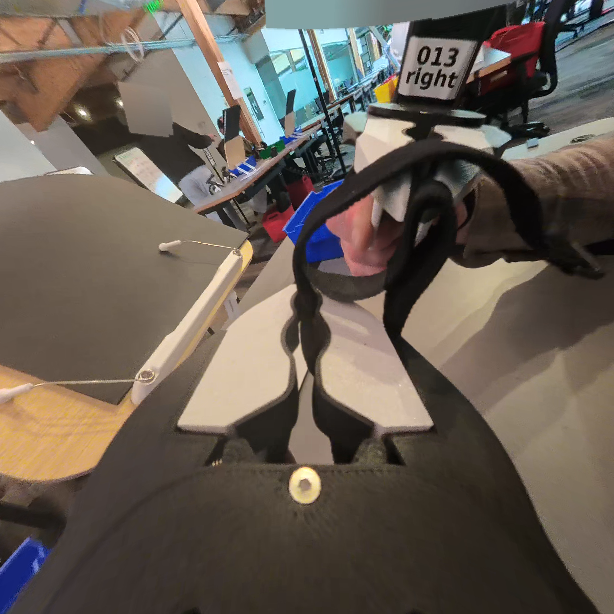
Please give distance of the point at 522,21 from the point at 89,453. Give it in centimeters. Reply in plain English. Roughly 382.1 centimetres.
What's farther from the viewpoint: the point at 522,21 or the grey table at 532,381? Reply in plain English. The point at 522,21 is the more distant one.
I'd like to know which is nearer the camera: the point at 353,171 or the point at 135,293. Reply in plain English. The point at 353,171 is in front.
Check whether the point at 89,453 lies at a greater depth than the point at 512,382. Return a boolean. False
